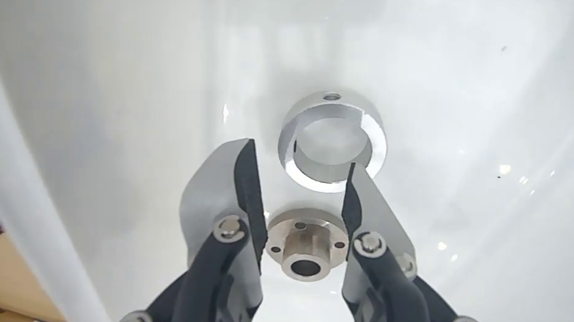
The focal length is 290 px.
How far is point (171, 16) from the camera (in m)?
0.12
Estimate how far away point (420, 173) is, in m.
0.16
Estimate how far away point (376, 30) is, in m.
0.12
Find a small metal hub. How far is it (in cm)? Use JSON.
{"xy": [305, 247], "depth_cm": 17.1}
